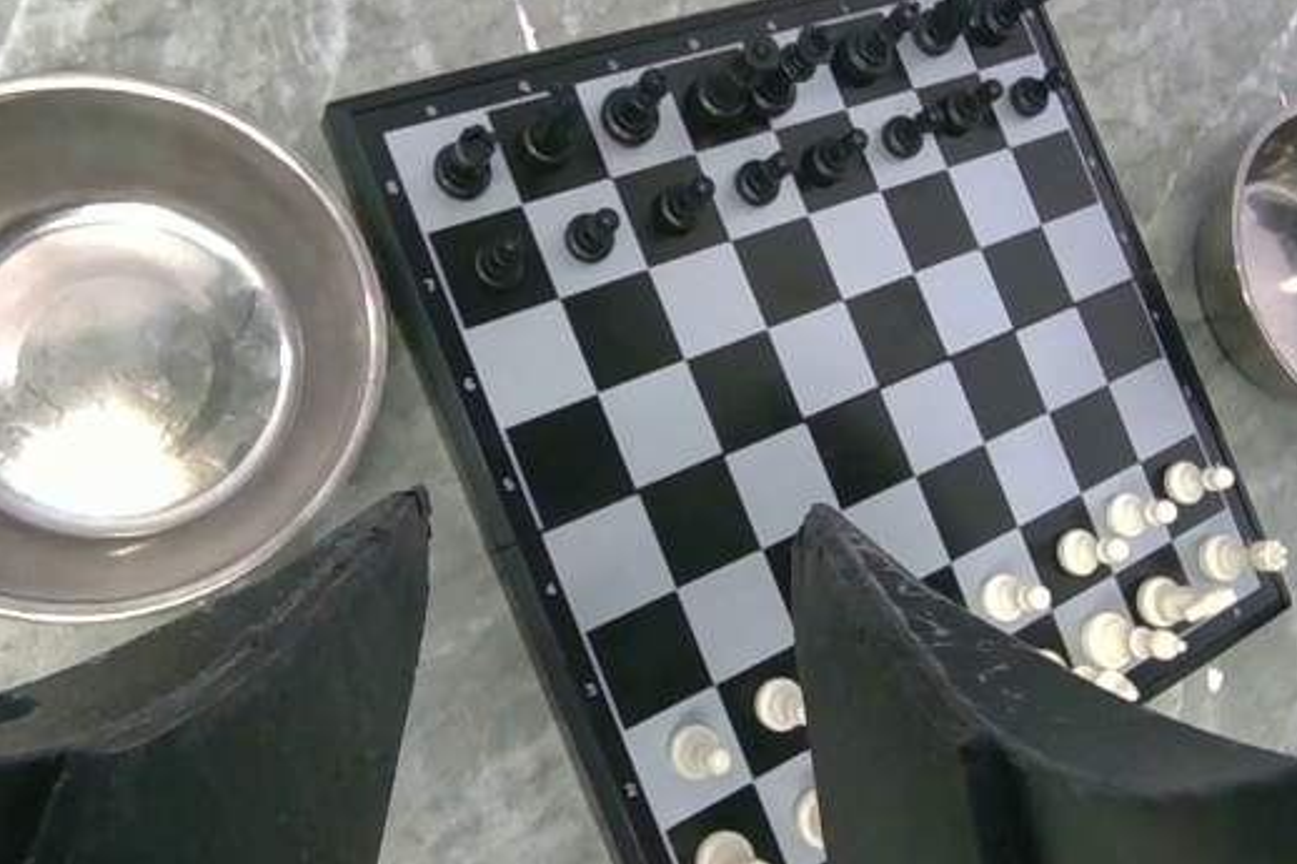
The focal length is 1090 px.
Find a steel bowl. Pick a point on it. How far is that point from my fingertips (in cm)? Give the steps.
Where the fingertips would meet: at (608, 520), depth ≈ 14.9 cm
Steel bowl: at (76, 304), depth ≈ 29.9 cm
Ahead = object depth - fingertip depth = 29.9 - 14.9 = 15.0 cm
Right of the fingertips ≈ -15.4 cm
Down from the fingertips ≈ -4.2 cm
Straight-line distance = √(ahead² + right² + down²) = √(15.0² + (-15.4)² + (-4.2)²) = 21.9 cm
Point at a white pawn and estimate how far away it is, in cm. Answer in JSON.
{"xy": [1012, 597], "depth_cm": 36.9}
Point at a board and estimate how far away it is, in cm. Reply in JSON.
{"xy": [887, 349], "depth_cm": 37.2}
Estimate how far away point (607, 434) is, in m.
0.33
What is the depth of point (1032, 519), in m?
0.38
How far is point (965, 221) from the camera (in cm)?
39.4
